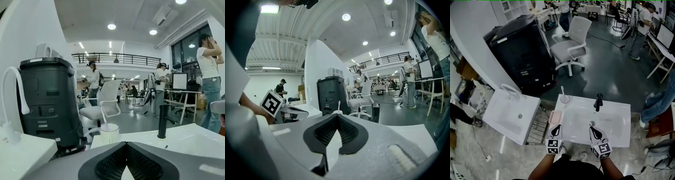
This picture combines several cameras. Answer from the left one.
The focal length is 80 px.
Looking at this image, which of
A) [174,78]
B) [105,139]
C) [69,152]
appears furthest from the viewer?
[174,78]

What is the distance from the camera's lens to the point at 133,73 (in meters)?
5.997

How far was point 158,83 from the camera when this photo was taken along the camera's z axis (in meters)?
1.793

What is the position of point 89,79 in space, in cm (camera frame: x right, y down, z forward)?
(-63.1, -28.7, 232.7)

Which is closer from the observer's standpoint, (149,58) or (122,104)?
(122,104)

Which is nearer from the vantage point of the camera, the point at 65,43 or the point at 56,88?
the point at 56,88

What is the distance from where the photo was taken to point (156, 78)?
186.6cm

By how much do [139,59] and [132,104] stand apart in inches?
146.05

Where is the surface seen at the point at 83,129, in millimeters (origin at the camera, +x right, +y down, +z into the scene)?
(-504, 643, 1286)

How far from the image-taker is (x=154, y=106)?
6.378 ft

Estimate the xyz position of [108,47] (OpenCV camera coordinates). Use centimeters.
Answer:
(-37.5, -329.2, 627.5)

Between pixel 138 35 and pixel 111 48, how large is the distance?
2.208m

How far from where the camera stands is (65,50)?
2.854 m

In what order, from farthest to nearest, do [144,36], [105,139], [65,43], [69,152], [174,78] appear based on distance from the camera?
[144,36] → [65,43] → [174,78] → [69,152] → [105,139]

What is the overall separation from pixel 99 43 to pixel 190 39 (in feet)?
19.667

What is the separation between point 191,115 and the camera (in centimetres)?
170.6

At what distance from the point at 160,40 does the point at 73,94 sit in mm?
7074

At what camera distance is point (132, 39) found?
5.710 meters

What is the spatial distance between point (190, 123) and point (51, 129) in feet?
7.866

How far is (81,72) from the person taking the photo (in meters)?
5.736

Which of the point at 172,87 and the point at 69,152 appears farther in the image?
the point at 172,87

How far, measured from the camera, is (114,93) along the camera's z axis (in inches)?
46.84

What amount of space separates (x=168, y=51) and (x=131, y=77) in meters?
3.350
